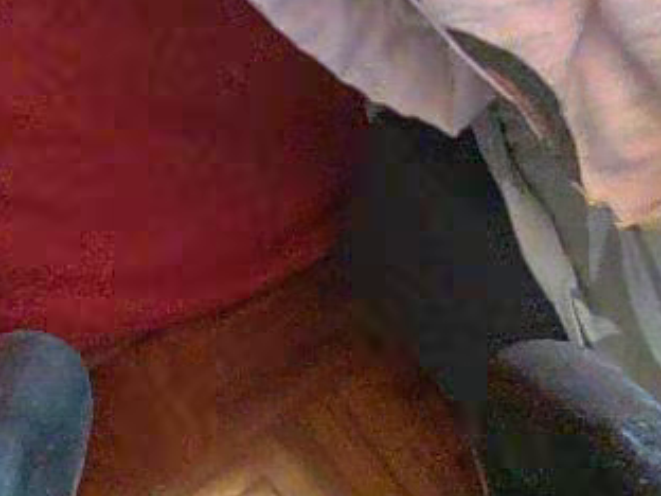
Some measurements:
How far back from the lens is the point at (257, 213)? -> 62 cm
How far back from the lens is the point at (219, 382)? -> 66 cm
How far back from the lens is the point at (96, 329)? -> 61 cm
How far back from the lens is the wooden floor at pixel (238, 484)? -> 62 cm
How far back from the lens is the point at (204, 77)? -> 50 cm
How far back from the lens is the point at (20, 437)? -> 7 cm
